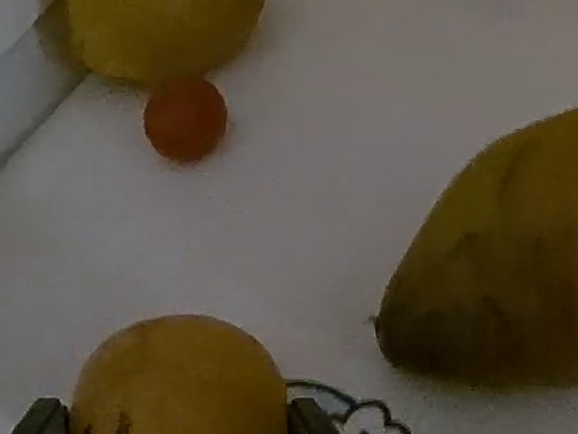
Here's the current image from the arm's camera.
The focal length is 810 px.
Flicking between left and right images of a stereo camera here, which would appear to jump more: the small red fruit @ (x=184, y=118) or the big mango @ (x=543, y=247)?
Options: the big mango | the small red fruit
the big mango

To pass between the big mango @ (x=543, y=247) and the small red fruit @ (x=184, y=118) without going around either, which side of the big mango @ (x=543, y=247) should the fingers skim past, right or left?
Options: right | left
left

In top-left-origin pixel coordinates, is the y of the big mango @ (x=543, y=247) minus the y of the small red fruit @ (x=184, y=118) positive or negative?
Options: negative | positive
positive

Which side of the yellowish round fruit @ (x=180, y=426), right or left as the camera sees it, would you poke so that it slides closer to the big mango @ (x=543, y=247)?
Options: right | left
left

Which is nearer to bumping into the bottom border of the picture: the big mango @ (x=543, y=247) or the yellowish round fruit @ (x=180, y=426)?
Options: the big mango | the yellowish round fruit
the yellowish round fruit

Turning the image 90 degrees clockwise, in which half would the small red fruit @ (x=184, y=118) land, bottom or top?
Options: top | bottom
top

